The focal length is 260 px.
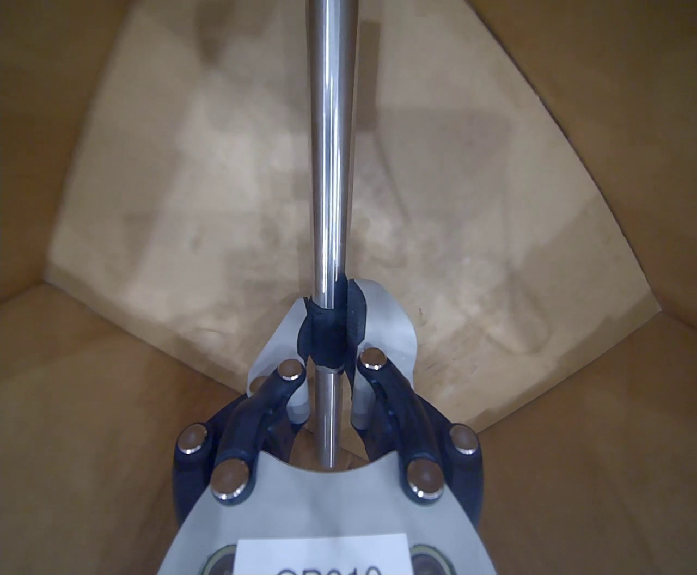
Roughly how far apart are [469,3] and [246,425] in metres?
0.165

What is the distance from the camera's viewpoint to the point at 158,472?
128 millimetres

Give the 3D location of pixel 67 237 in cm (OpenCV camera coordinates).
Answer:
(-14.4, -2.4, 13.3)

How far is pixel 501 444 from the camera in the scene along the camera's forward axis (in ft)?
0.596

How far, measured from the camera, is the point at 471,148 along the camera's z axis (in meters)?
0.115

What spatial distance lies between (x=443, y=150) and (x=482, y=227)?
1.74 inches

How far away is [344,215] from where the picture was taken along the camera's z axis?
99 mm

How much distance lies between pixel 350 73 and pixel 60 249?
172 mm

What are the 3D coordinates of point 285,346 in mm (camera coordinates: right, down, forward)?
(-20, 24, 98)

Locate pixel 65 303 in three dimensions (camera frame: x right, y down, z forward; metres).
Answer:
(-0.162, 0.012, 0.149)

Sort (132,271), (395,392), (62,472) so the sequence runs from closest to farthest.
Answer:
(395,392) < (62,472) < (132,271)

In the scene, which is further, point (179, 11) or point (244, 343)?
point (244, 343)

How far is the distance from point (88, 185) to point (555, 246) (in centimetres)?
24.0

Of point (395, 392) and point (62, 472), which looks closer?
point (395, 392)

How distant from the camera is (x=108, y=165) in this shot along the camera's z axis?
118 mm

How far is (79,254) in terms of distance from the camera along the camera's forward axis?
13.8 cm

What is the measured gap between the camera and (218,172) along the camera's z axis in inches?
4.72

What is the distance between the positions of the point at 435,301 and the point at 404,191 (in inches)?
2.62

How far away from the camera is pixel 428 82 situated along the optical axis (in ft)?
0.340

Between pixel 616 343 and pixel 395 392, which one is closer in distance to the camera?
pixel 395 392

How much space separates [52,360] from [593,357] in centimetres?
32.1

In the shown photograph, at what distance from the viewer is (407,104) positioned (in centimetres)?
10.8

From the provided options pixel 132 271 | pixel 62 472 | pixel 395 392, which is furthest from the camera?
pixel 132 271
